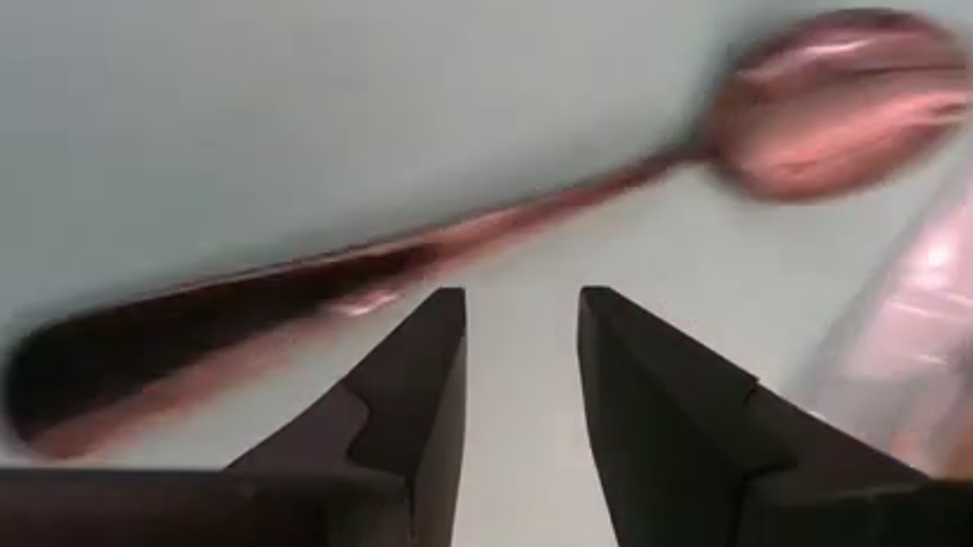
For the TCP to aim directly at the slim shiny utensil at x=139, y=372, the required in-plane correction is 5.5 centimeters to the left and 0.8 centimeters down.
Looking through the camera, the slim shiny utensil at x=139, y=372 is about 11.0 centimeters away.
